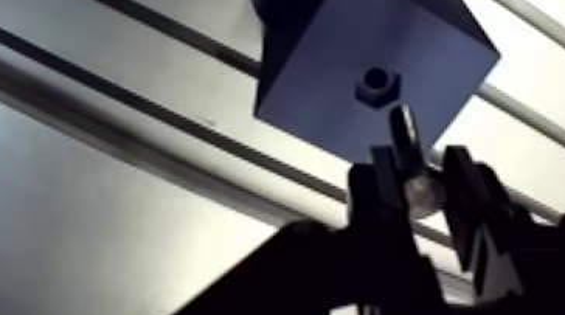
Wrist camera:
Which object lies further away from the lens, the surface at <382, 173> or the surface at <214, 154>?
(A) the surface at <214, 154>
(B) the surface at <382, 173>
(A)
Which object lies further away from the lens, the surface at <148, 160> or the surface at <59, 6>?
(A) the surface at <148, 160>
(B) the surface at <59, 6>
(A)
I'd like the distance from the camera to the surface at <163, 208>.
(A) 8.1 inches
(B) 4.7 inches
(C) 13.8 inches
(C)
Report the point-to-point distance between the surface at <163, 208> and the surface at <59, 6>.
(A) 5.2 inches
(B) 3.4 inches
(A)
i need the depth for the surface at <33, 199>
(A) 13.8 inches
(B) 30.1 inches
(A)
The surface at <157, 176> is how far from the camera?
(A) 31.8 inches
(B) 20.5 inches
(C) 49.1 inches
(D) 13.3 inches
(D)
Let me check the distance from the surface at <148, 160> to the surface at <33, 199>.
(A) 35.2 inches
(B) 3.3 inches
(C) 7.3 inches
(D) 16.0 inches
(B)
